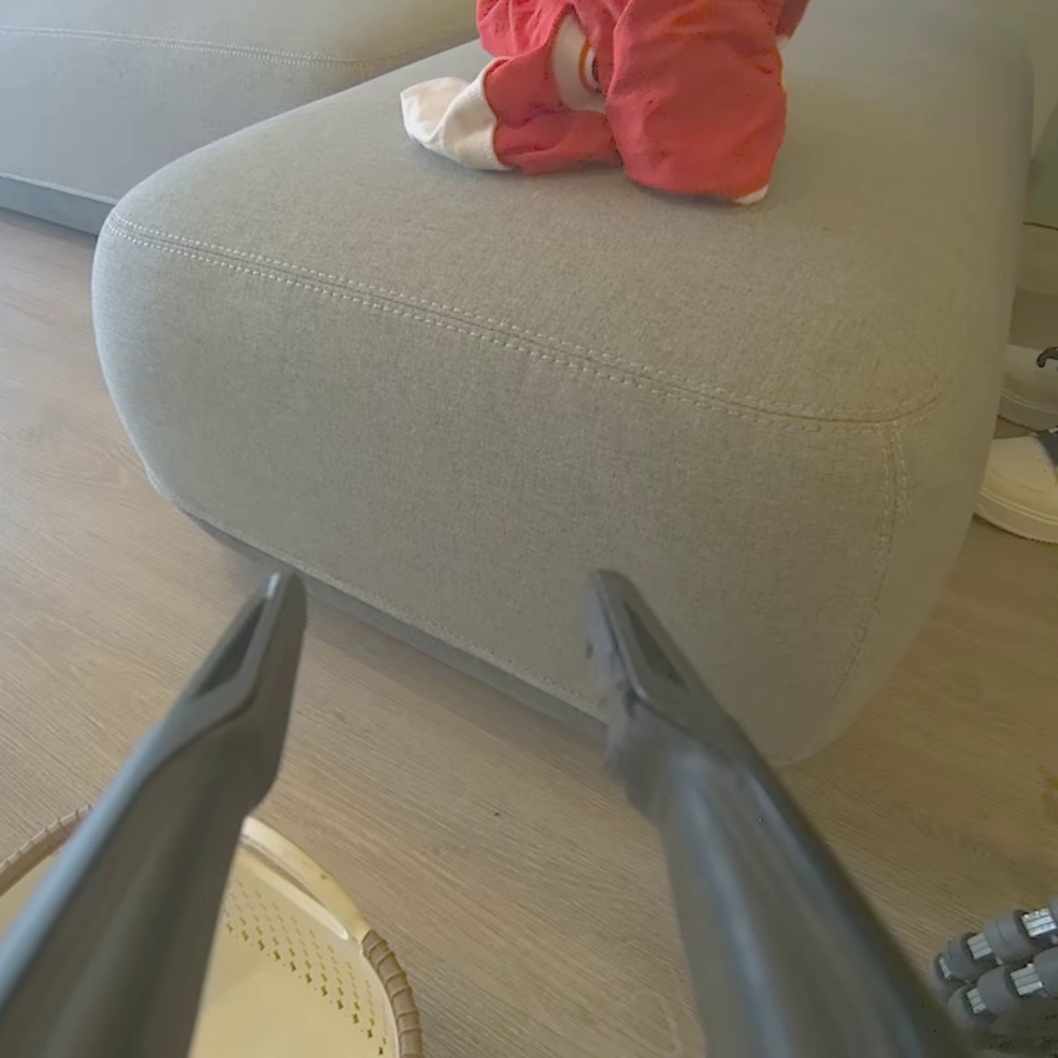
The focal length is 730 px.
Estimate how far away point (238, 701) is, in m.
0.081
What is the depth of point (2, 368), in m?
0.954
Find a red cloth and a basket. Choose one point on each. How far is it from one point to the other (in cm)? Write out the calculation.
Red cloth: pixel (688, 68), depth: about 34.1 cm
Basket: pixel (303, 986), depth: about 42.4 cm
Offset across the image: about 53.6 cm
Depth offset = 42.4 - 34.1 = 8.3 cm
Total distance = sqrt(offset across the image^2 + depth offset^2) = sqrt(53.6^2 + 8.3^2) = 54.2 cm
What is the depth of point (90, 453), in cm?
82.4
